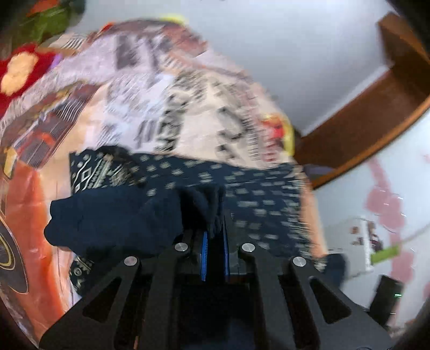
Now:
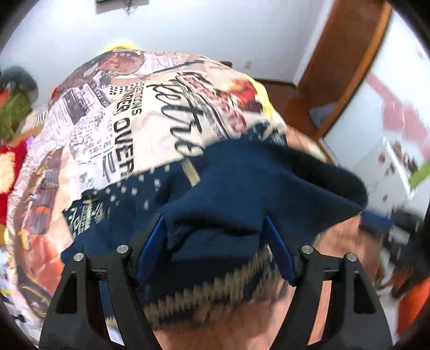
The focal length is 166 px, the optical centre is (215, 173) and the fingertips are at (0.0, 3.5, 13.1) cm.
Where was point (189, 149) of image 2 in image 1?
[228, 157]
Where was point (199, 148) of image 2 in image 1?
[237, 162]
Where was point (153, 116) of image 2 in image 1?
[209, 110]
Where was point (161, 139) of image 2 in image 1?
[207, 135]
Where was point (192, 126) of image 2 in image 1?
[237, 138]
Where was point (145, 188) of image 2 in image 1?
[190, 175]
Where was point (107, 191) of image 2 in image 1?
[143, 158]
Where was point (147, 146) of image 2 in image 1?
[193, 134]
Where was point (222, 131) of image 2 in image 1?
[255, 155]
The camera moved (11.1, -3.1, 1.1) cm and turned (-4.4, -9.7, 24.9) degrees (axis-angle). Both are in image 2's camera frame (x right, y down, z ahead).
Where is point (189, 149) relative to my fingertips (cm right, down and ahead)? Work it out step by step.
Same point in image 1: (228, 157)
Lens distortion: small
Without the rotation = (228, 157) rotated by (4.4, 9.7, -24.9) degrees = (245, 134)
Shift in x = 245 - 189 = 56 px
Pixels from centre = 245 - 215 = 30 px
Depth = (focal length * move right - pixels from centre * move ahead) / shift = (166 * 11.1 - 30 * 1.1) / 56 = (1842.6 - 33) / 56 = 1809.6 / 56 = 32.3 cm
Right of the camera = (x - centre x) * depth / focal length = (189 - 215) * 32.3 / 166 = -5.1 cm
Down from the camera = (y - centre y) * depth / focal length = (149 - 173) * 32.3 / 166 = -4.7 cm
Offset = (right, down, depth) - fingertips = (-5.1, -4.7, 32.3) - (0.0, 3.5, 13.1) = (-5.1, -8.2, 19.2) cm
If I closed now, would that point be between the fingertips? no
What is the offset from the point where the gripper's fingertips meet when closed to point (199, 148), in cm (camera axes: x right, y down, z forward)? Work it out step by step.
Same point in image 1: (237, 162)
Lens distortion: small
Without the rotation = (237, 162) rotated by (4.4, 9.7, -24.9) degrees = (256, 134)
Shift in x = 256 - 199 = 57 px
Pixels from centre = 256 - 215 = 41 px
Depth = (focal length * move right - pixels from centre * move ahead) / shift = (166 * 11.1 - 41 * 1.1) / 57 = (1842.6 - 45.1) / 57 = 1797.5 / 57 = 31.5 cm
Right of the camera ~ -3.2 cm
Down from the camera ~ -4.8 cm
Offset = (right, down, depth) - fingertips = (-3.2, -4.8, 31.5) - (0.0, 3.5, 13.1) = (-3.2, -8.3, 18.4) cm
If I closed now, would that point be between the fingertips? no
